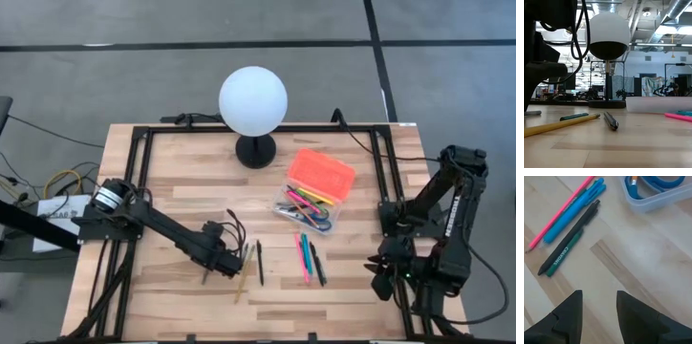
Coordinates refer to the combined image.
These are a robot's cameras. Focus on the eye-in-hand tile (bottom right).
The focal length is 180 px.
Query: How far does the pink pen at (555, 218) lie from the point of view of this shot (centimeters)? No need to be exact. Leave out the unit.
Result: 28
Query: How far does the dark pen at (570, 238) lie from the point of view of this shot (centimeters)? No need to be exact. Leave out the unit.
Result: 26
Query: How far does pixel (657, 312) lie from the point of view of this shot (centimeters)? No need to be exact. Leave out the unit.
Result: 8
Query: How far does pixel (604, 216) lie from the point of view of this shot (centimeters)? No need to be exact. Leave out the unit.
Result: 27
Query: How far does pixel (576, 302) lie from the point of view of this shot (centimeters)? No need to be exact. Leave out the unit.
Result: 8
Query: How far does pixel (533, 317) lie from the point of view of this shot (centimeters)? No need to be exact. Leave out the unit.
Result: 24
